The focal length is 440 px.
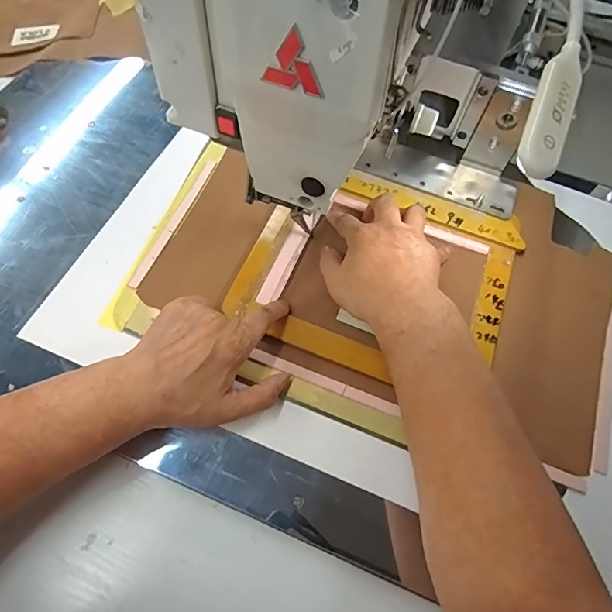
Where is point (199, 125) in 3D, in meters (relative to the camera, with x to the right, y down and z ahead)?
(-0.077, -0.130, 0.314)

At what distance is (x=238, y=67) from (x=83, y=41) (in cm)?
43.8

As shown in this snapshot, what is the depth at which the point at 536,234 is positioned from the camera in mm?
444

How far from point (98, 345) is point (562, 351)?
409 millimetres

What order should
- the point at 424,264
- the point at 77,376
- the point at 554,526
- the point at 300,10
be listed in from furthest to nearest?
the point at 424,264 → the point at 77,376 → the point at 554,526 → the point at 300,10

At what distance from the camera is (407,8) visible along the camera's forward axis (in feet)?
0.800

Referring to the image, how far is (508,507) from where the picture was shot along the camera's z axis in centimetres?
24.4

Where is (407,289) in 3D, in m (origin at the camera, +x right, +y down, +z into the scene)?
(0.075, -0.012, 0.321)

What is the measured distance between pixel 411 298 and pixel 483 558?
6.49 inches

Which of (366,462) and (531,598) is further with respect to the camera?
(366,462)

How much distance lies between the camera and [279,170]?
0.328 metres

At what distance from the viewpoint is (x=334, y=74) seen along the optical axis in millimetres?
235

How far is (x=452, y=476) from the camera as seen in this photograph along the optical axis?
0.266 metres

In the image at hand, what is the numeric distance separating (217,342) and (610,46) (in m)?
0.590

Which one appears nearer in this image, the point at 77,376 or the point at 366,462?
the point at 77,376

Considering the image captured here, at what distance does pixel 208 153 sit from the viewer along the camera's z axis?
1.550 feet

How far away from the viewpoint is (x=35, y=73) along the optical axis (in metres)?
0.531

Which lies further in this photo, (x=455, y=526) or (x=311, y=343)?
(x=311, y=343)

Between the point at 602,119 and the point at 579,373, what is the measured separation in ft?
1.118

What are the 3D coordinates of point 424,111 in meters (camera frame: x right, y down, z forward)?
(0.084, -0.138, 0.310)

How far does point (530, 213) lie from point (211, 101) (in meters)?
0.341

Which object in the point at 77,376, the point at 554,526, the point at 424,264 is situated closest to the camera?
the point at 554,526

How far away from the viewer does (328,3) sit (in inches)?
8.25
